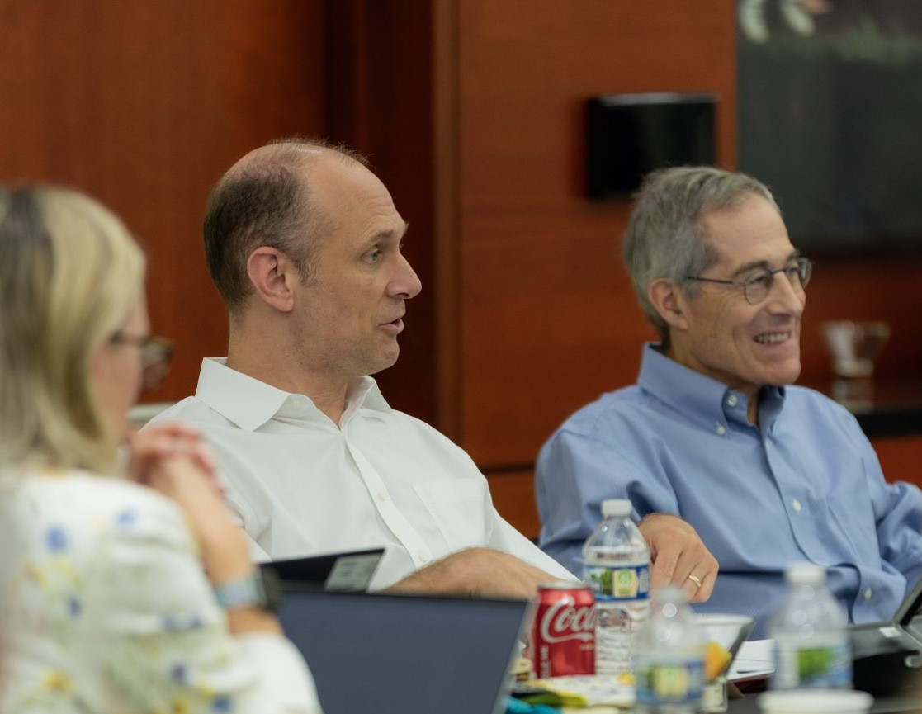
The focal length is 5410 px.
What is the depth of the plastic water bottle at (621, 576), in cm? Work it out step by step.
Edges: (617, 499), (617, 675)
Physical span ~ 17.6 cm
Span in pixels = 675 - 499 = 176 px
Depth = focal length * physical span / span in pixels = 5410 * 17.6 / 176 = 541.0 cm
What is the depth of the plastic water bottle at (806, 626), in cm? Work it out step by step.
Edges: (810, 563), (809, 689)
Physical span ~ 11.8 cm
Span in pixels = sqrt((810 - 809)**2 + (689 - 563)**2) = 126 px
Depth = focal length * physical span / span in pixels = 5410 * 11.8 / 126 = 506.7 cm
